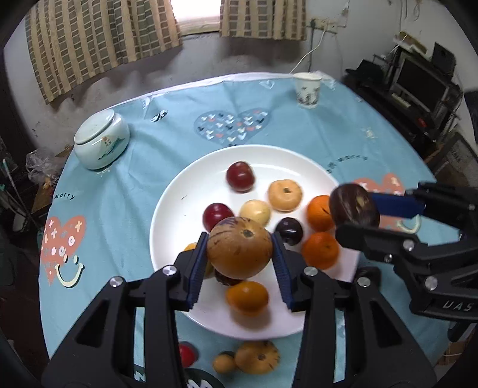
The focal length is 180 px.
<question>What does the tan striped fruit at (240,247) measure across?</question>
<answer>38mm</answer>
<question>the white plate or the dark purple fruit at (354,209) nearer to camera</question>
<answer>the dark purple fruit</answer>
<question>What's the range from the camera to the tan striped fruit at (240,247)?</question>
<answer>98mm</answer>
